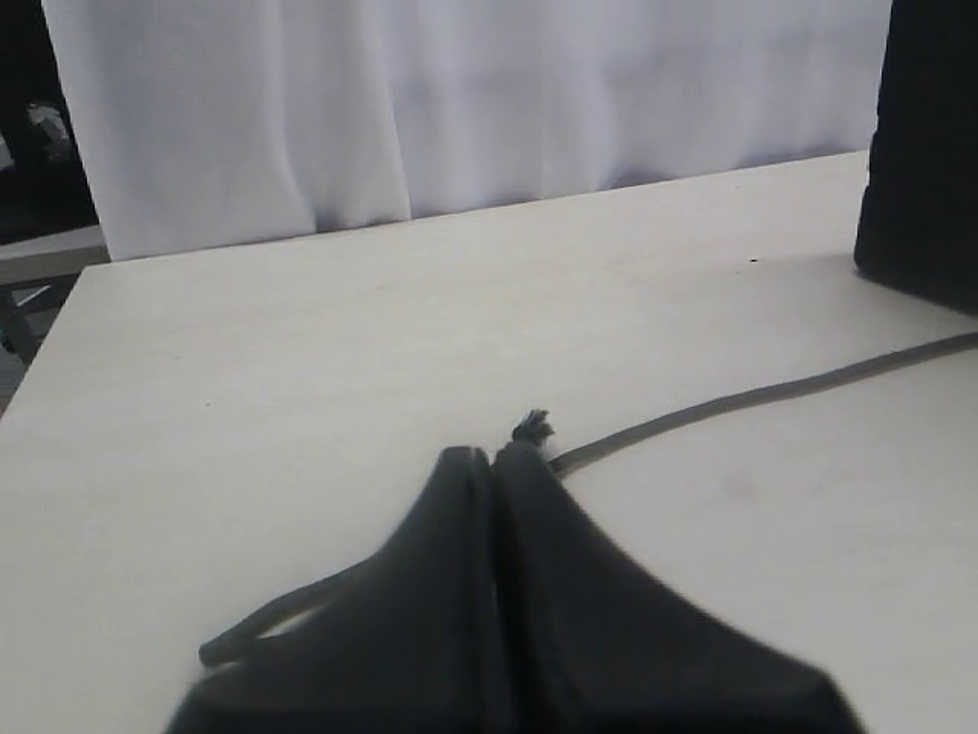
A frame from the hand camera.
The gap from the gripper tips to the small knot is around 289 mm.
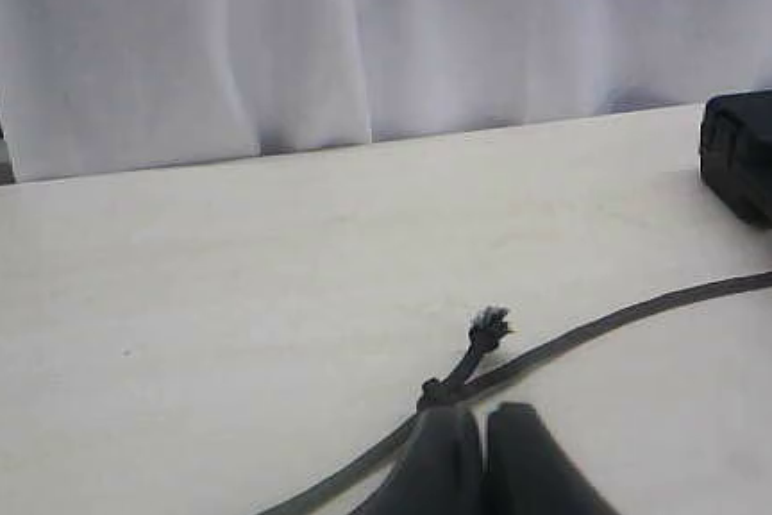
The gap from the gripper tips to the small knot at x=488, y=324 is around 321 mm.
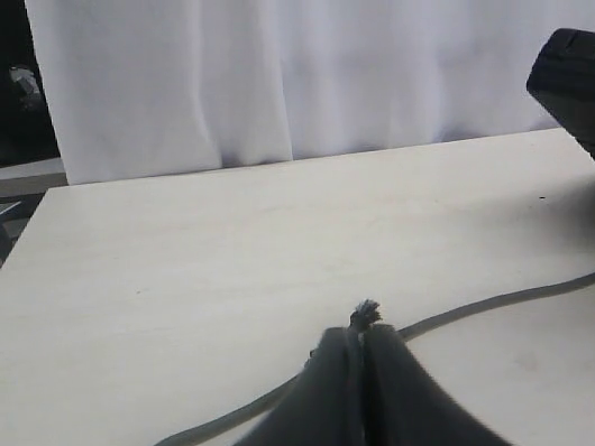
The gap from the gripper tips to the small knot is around 289 mm.
